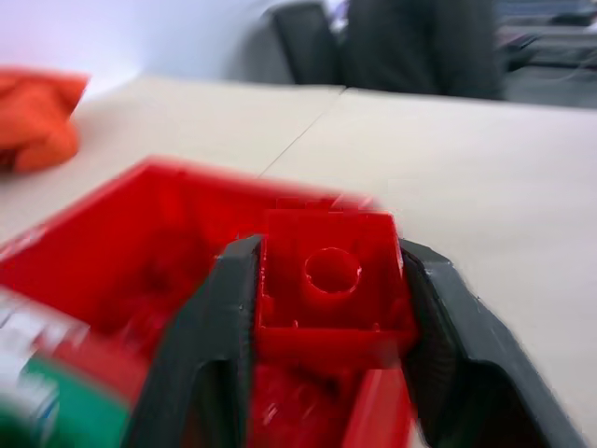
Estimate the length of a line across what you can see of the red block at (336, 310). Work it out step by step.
Real size: about 3.6 cm
Endpoints: (336, 212), (336, 368)
Size in the image = 368 - 212 = 156 px
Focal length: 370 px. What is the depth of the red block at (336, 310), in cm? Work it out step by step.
Depth = focal length * real size / size in the image = 370 * 3.6 / 156 = 8.5 cm
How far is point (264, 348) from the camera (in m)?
0.07
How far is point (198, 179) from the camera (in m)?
0.22
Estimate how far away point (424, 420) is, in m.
0.07
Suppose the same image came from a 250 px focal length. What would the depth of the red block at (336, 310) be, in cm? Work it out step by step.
Depth = focal length * real size / size in the image = 250 * 3.6 / 156 = 5.8 cm
